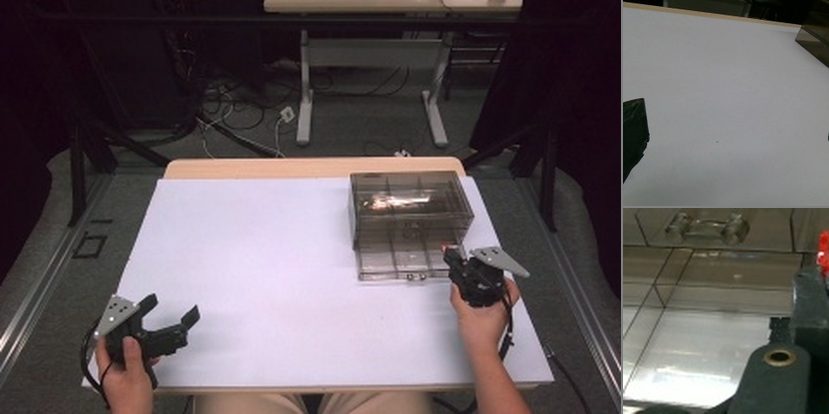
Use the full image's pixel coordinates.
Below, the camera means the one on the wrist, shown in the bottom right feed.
**Question:** Estimate how far from the lens point [708, 390] is.
A. 11.0 cm B. 17.3 cm
**Answer:** B

**Question:** is point [637, 386] further away than 40 cm from cam
A. No B. Yes
**Answer:** A

**Question:** Give me the range from the camera to point [676, 397].
A. 17.5 cm B. 5.3 cm C. 31.6 cm D. 9.7 cm
**Answer:** A

**Question:** Measure the straight-line distance from point [708, 390] to point [637, 386].
A. 1.5 cm B. 3.2 cm C. 1.0 cm D. 2.2 cm
**Answer:** B

**Question:** Compute the norm of the vector from point [676, 397] to point [715, 355].
A. 4.5 cm B. 2.5 cm
**Answer:** B

**Question:** Would point [624, 302] be farther from the viewpoint than point [701, 388]?
A. No B. Yes
**Answer:** B

